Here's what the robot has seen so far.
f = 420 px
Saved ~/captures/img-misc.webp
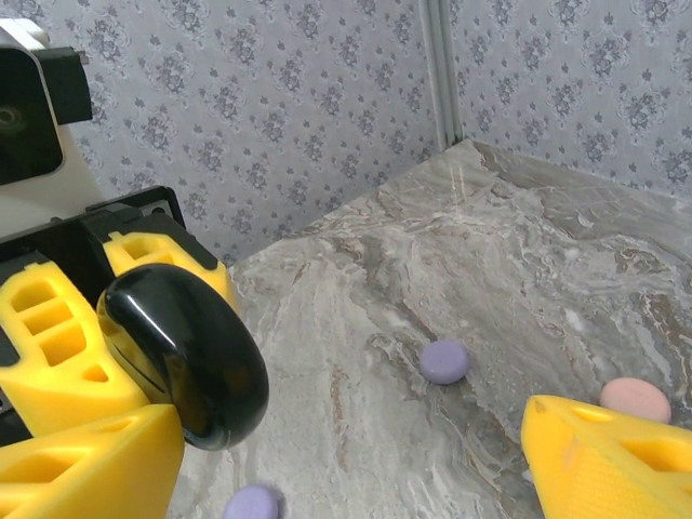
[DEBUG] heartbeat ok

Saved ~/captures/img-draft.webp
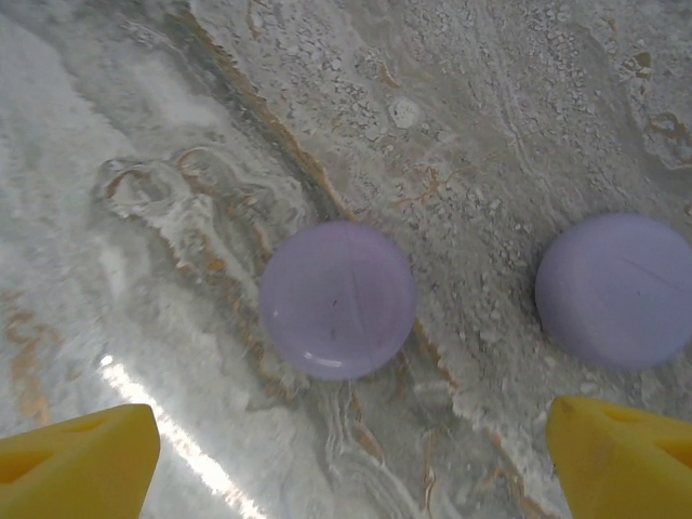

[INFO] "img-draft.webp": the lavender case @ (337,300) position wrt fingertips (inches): left by 0.2, up by 0.2, forward by 1.6
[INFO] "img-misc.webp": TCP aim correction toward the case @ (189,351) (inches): left by 1.2, up by 0.9
